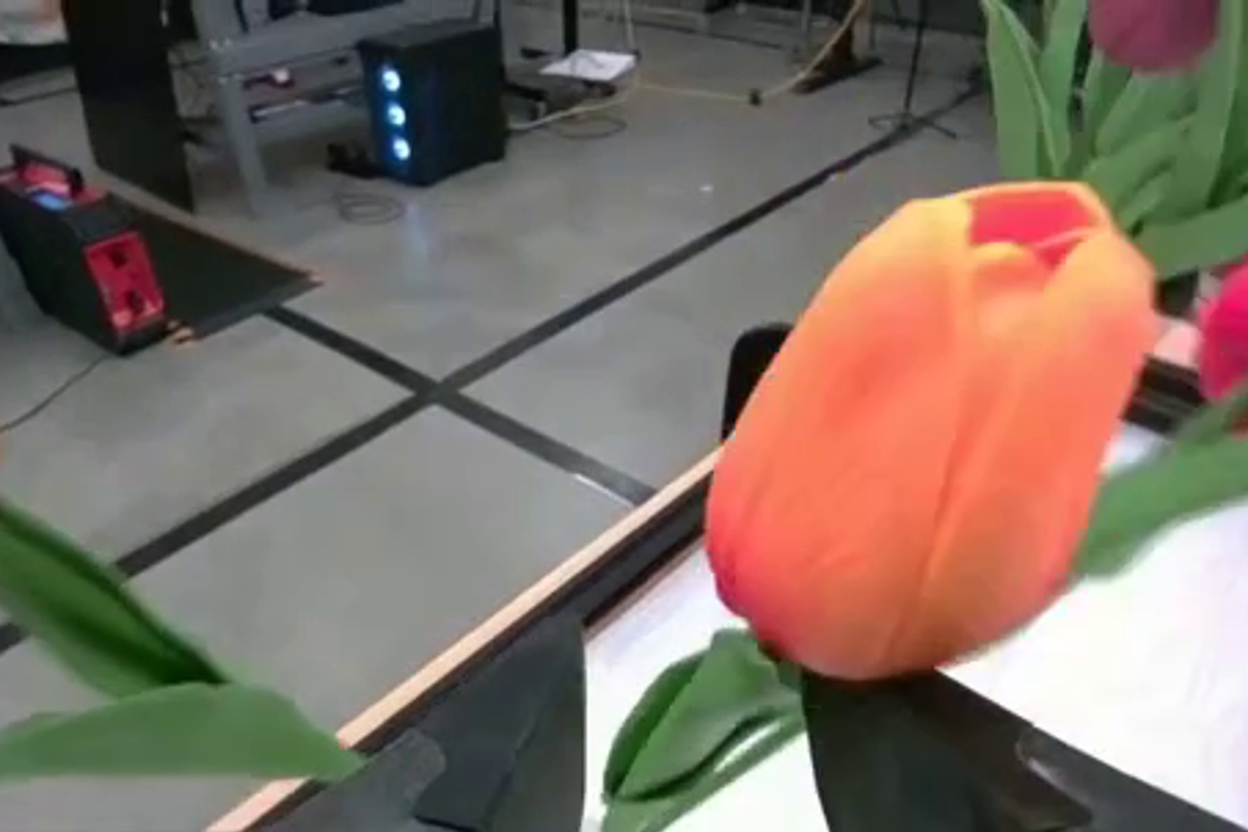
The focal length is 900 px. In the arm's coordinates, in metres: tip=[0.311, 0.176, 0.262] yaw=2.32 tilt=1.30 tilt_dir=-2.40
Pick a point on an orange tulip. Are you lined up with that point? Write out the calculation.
Orange tulip: pixel (907, 477)
Spot straight below the gripper: (694, 659)
Error right in the image: about 0.016 m
Error up in the image: about -0.012 m, ignoring height (the point only appears above the landing spot because of the viewpoint)
Image right, in the arm's axes = (cos(yaw), sin(yaw)) = (cos(2.32), sin(2.32)) = (-0.681, 0.732)
Image up, in the arm's axes = (-sin(yaw), cos(yaw)) = (-0.732, -0.681)
Move = error right * image right + error up * image up = 0.016 * (-0.681, 0.732) + (-0.012) * (-0.732, -0.681) = (-0.002, 0.020) m
Target = tip + move = (0.311, 0.176) + (-0.002, 0.020) = (0.309, 0.196) m
Length of the move = sqrt((-0.002)^2 + 0.020^2) = 0.02010 m
Lined up (within 0.02 m)? 0.02010 >= 0.02, so no
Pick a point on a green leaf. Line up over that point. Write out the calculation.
Green leaf: pixel (183, 728)
Spot straight below the gripper: (694, 659)
Error right in the image: about -0.079 m
Error up in the image: about 0.019 m, ignoring height (the point only appears below the landing spot because of the viewpoint)
Image right, in the arm's axes = (cos(yaw), sin(yaw)) = (cos(2.32), sin(2.32)) = (-0.681, 0.732)
Image up, in the arm's axes = (-sin(yaw), cos(yaw)) = (-0.732, -0.681)
Move = error right * image right + error up * image up = -0.079 * (-0.681, 0.732) + 0.019 * (-0.732, -0.681) = (0.040, -0.071) m
Target = tip + move = (0.311, 0.176) + (0.040, -0.071) = (0.351, 0.105) m
Length of the move = sqrt(0.040^2 + (-0.071)^2) = 0.081 m
Already lined up (within 0.02 m)? 0.081 >= 0.02, so no
